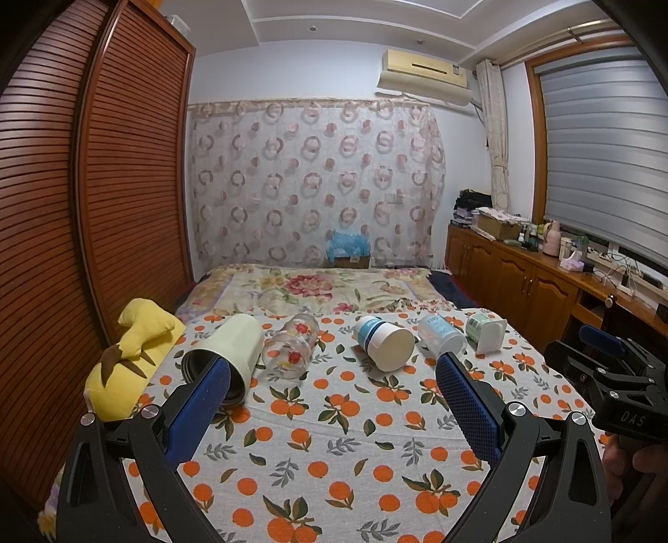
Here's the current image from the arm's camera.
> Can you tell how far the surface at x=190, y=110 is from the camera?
About 1.71 m
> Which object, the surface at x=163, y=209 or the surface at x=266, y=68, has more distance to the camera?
The surface at x=266, y=68
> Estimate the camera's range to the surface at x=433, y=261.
About 2.42 m
